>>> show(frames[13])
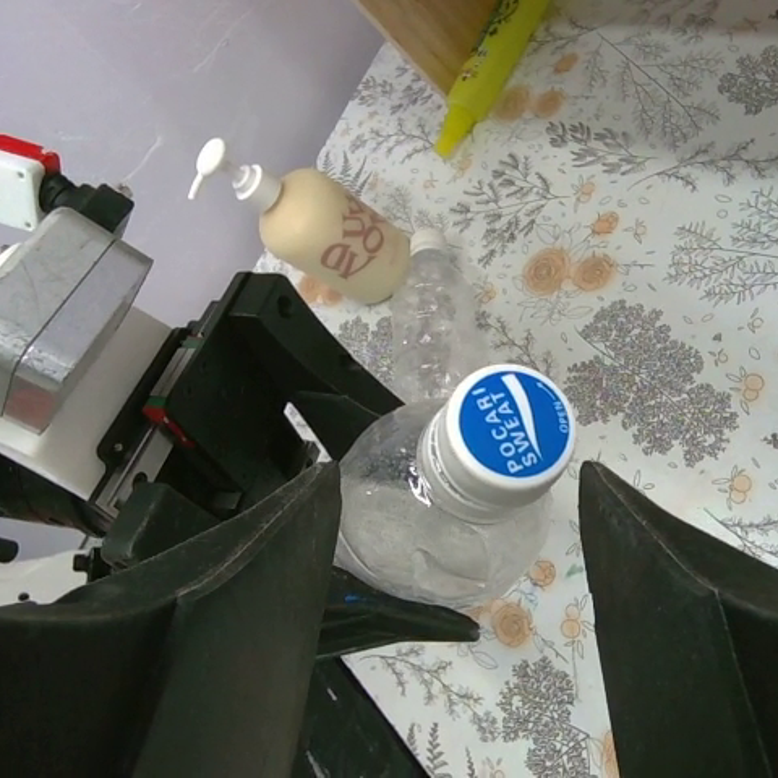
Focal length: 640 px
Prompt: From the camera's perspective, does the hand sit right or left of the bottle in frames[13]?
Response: Right.

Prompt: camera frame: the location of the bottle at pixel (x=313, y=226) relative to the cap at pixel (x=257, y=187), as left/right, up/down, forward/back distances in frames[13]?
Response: Right: 0.037 metres / down: 0.024 metres / forward: 0.022 metres.

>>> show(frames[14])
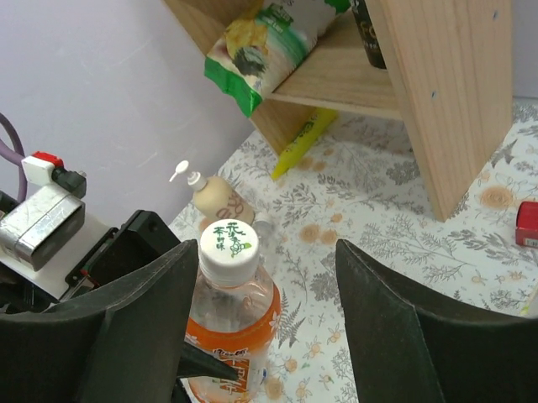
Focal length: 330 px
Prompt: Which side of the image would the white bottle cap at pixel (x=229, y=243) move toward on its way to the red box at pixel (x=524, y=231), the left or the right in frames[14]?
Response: Right.

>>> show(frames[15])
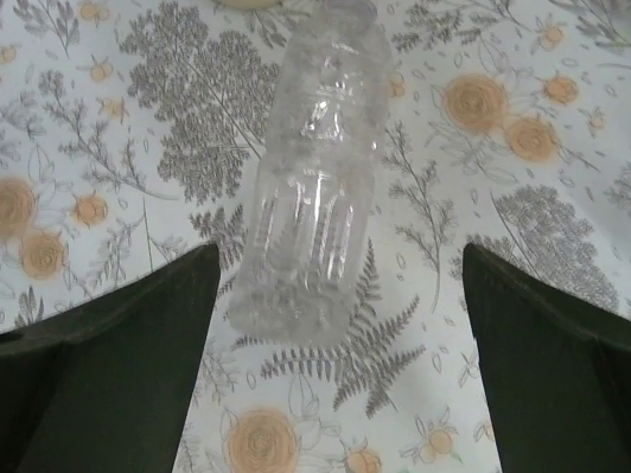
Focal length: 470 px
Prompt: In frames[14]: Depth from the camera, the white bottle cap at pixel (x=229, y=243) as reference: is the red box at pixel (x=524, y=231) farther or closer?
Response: Farther.

